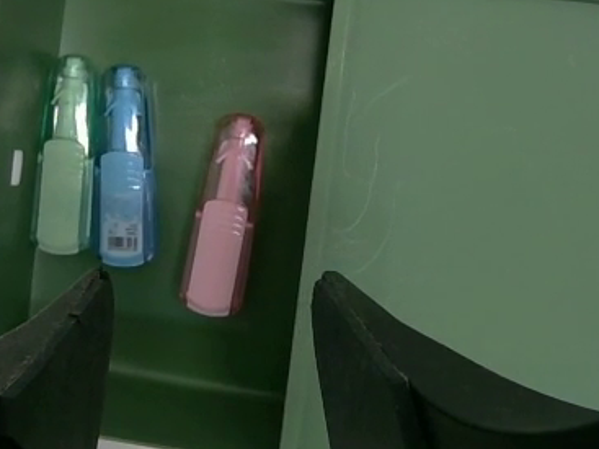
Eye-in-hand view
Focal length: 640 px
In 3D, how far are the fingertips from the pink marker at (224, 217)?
11.8 cm
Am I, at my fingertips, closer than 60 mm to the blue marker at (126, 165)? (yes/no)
no
